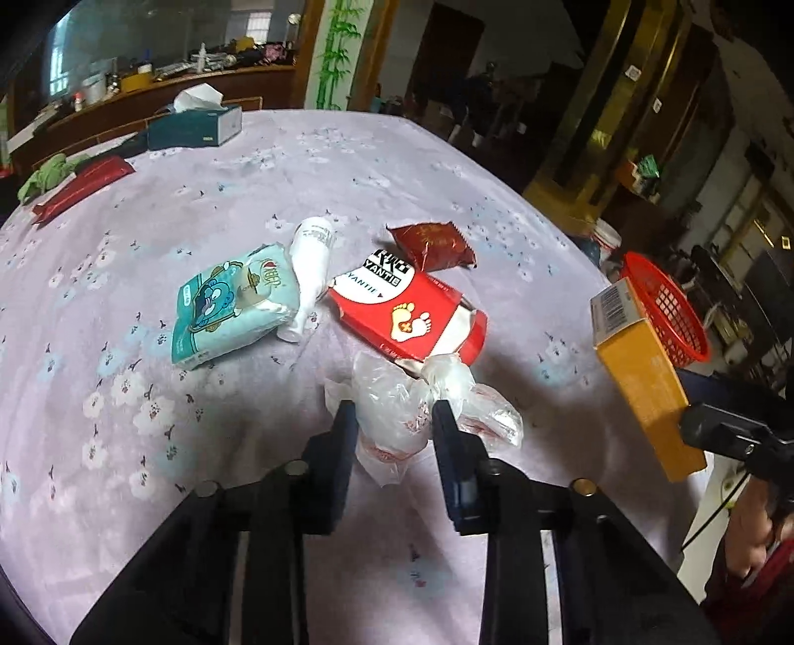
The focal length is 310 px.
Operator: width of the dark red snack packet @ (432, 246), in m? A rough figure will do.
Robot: Around 0.04 metres, I'd say.
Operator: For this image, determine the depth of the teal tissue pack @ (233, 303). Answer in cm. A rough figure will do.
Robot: Approximately 13 centimetres.
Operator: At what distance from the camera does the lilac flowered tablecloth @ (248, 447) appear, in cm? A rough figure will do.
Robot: Somewhere near 13 centimetres.
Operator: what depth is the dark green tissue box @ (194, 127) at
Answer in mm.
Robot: The camera is 302 millimetres from the dark green tissue box @ (194, 127).
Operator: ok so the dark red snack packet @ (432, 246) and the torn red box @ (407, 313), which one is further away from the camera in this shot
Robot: the dark red snack packet
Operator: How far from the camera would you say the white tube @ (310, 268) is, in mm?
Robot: That's 178 millimetres.
